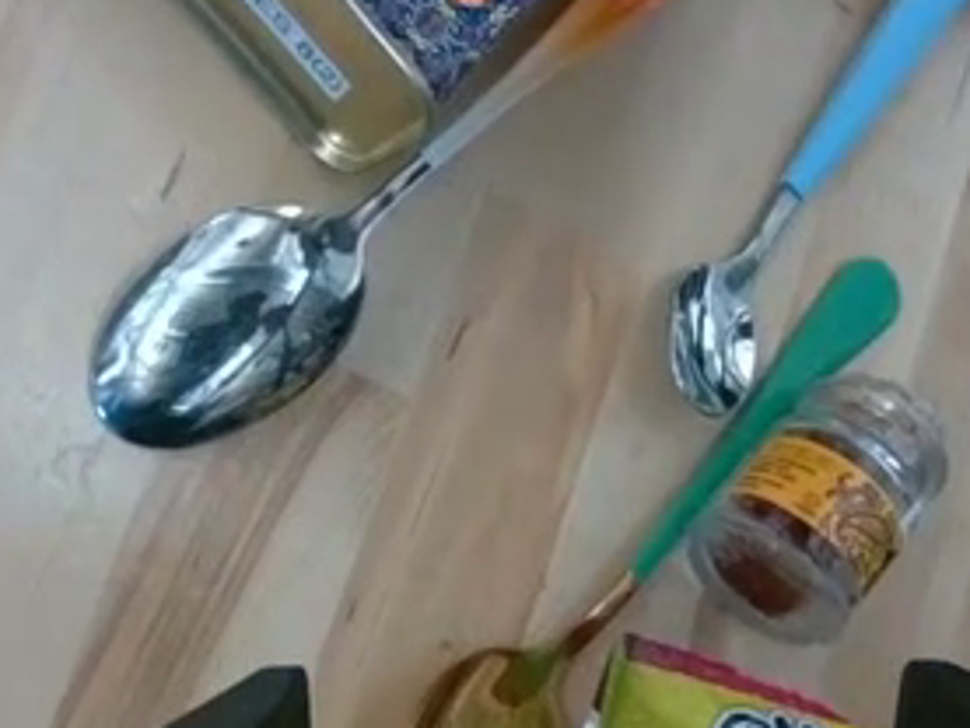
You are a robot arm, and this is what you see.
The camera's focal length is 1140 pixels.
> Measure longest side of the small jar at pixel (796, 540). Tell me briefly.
Roughly 0.063 m at its longest.
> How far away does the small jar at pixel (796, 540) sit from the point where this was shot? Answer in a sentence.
The depth is 0.239 m.
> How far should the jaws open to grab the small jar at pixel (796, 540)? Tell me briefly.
Just about 0.036 m.
